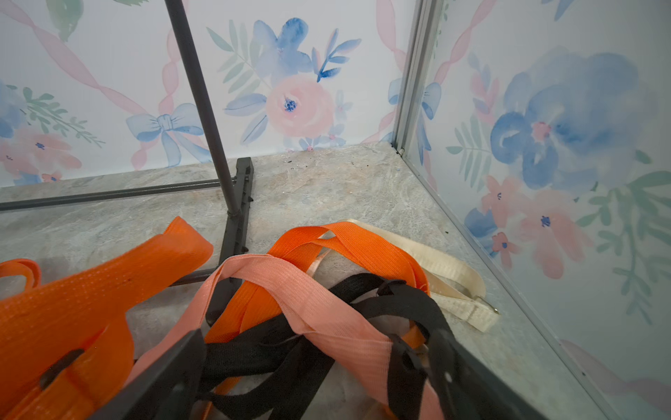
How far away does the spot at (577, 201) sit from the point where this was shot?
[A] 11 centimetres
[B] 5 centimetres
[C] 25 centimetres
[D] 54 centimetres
C
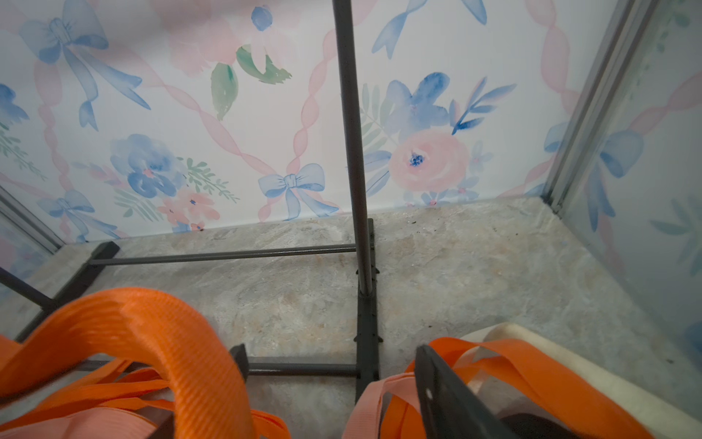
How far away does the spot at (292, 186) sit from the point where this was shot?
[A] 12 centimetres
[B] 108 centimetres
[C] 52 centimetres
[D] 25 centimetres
C
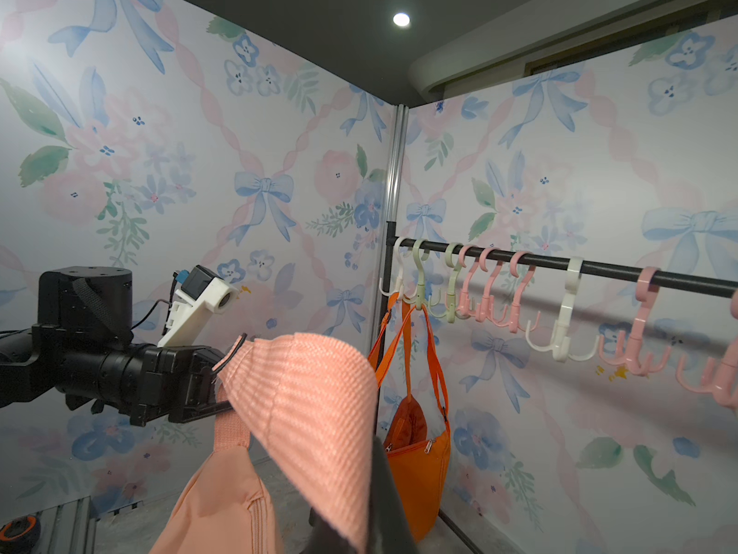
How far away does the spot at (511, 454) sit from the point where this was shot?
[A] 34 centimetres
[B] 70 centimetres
B
